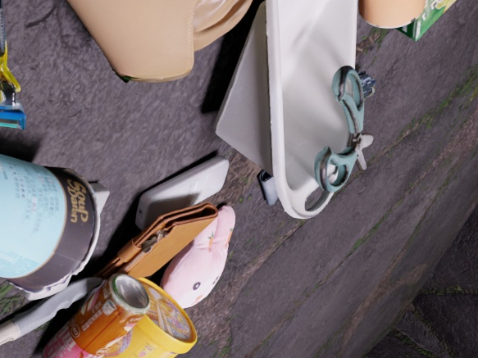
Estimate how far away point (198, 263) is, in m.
0.997
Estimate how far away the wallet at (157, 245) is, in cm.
87.8
